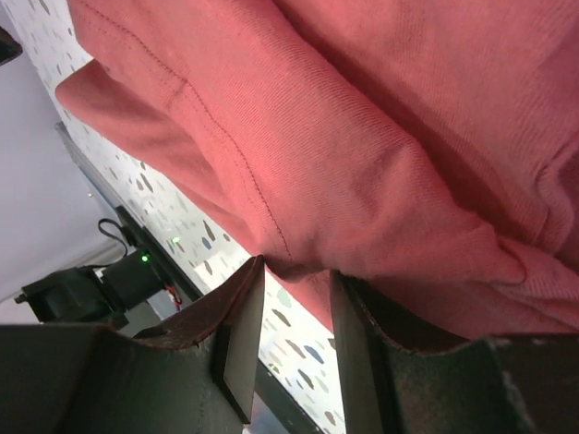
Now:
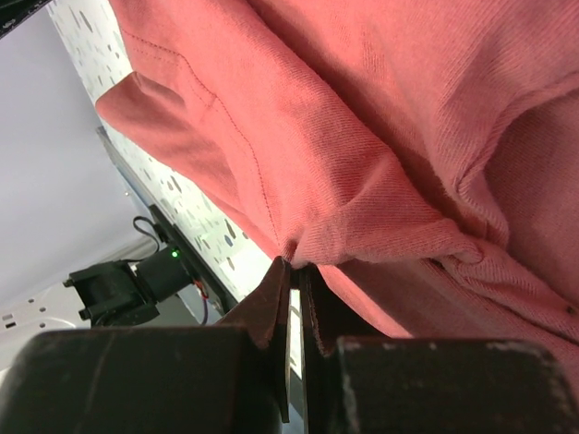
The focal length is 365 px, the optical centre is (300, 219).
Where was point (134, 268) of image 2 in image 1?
[100, 274]
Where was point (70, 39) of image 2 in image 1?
[23, 23]
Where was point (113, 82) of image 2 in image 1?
[73, 70]
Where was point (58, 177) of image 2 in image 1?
[11, 177]
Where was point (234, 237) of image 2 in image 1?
[213, 239]
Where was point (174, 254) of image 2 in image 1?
[145, 258]
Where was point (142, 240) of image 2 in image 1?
[107, 244]
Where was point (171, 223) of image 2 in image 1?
[140, 225]
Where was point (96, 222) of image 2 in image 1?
[55, 225]
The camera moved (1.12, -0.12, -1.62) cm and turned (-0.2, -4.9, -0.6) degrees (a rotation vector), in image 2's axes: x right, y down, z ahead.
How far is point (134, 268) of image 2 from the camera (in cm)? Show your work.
In image 1: (100, 274)
Lens distortion: small
Corrected for the turn = (100, 274) rotated by (0.2, 4.9, 0.6) degrees = (138, 269)
Parallax in x = 138 − 134 = 4 px, too small to triangulate
Estimated depth ≈ 47.7 cm
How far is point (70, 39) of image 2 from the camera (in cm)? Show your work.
In image 1: (23, 23)
Lens distortion: small
Corrected for the turn = (23, 23) rotated by (0.2, 4.9, 0.6) degrees = (71, 30)
Parallax in y = 30 − 39 = -9 px, too small to triangulate
Estimated depth ≈ 41.8 cm
